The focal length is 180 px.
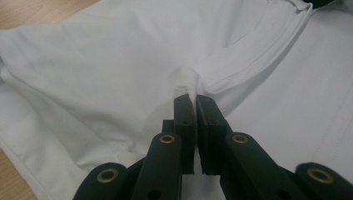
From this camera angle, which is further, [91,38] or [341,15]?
[341,15]

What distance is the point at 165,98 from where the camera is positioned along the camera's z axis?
0.355ft

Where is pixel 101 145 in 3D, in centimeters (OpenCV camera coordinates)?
(-4.0, 2.4, 9.6)

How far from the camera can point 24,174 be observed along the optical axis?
0.280ft

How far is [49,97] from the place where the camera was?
0.330ft

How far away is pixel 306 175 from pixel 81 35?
0.152 meters

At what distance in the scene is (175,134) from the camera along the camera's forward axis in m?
0.072

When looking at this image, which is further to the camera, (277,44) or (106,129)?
(277,44)

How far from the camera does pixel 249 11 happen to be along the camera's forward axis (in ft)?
0.543

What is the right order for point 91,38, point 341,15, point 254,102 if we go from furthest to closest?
point 341,15
point 91,38
point 254,102

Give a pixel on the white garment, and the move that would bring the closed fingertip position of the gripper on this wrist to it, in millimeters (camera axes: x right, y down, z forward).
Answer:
(103, 62), offset (-58, -32, 7)

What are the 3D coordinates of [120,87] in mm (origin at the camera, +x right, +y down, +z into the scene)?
(-34, -8, 111)

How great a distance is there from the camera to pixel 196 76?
0.352 ft

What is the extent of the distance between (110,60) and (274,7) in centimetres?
15.6

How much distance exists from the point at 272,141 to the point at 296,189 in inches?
2.05

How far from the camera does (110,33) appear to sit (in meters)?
0.136

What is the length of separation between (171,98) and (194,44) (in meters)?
0.054

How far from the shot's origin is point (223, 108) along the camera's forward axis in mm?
107
